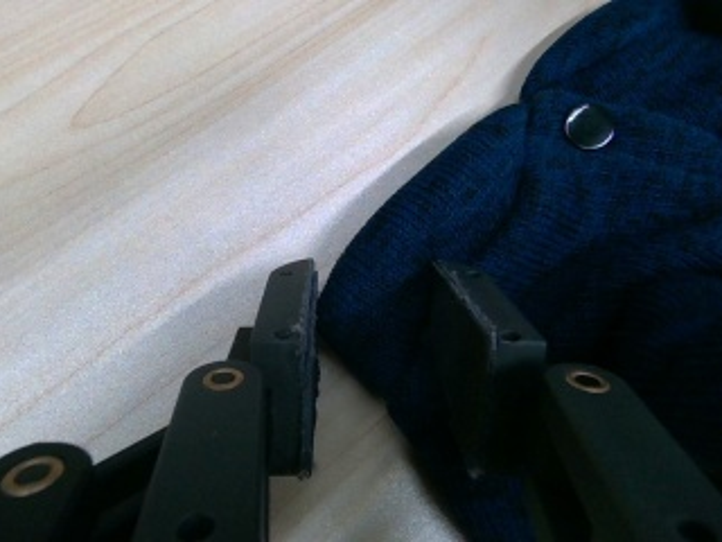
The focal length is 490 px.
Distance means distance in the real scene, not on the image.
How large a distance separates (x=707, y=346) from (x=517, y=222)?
38 mm

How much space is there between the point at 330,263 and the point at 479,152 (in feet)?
0.140

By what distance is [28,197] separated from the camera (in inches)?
4.30

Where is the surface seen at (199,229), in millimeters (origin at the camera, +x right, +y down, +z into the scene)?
(-39, -10, 115)

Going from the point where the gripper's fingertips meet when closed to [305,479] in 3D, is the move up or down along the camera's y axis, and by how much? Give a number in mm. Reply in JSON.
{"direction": "down", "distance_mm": 37}

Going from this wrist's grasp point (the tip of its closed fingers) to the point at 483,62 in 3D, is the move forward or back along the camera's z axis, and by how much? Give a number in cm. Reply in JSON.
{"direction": "forward", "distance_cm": 3.4}

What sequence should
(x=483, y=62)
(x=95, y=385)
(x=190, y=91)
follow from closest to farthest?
(x=95, y=385) < (x=190, y=91) < (x=483, y=62)

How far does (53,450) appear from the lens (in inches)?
2.26

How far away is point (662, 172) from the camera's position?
0.351 feet

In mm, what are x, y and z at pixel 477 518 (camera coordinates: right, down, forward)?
(21, 44, 89)

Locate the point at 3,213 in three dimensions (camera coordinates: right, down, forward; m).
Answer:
(-0.082, -0.013, 0.107)

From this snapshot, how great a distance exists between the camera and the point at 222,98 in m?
0.127

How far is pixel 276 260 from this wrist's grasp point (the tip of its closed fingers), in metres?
0.025

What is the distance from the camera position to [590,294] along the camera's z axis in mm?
97

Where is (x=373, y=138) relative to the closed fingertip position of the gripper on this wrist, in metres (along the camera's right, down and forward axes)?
(0.000, -0.043, 0.018)

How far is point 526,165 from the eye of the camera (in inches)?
4.15

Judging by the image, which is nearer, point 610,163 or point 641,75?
point 610,163

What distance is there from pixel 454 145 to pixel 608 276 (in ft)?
0.130

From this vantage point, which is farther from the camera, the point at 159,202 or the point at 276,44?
the point at 276,44

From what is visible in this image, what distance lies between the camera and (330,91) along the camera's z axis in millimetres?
134

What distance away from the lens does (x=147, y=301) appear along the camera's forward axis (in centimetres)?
10.8

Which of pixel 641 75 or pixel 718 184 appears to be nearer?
pixel 718 184

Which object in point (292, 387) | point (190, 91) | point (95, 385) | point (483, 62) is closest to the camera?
point (292, 387)

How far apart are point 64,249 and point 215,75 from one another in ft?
0.194

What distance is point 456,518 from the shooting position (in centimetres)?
9.7

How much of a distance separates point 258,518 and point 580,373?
0.048 m

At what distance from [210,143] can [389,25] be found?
0.065 metres
